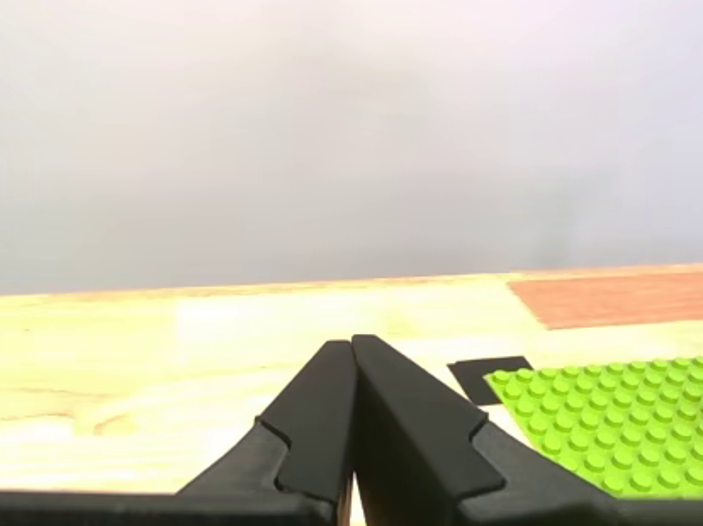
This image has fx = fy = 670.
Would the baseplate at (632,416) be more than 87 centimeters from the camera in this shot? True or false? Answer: false
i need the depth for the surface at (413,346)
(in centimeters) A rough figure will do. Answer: about 46 centimeters
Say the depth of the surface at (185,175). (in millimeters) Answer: about 1002 millimeters
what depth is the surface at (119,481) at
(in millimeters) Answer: about 326 millimeters
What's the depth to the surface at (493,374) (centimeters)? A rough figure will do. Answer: about 44 centimeters
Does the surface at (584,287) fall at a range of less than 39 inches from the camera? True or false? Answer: true
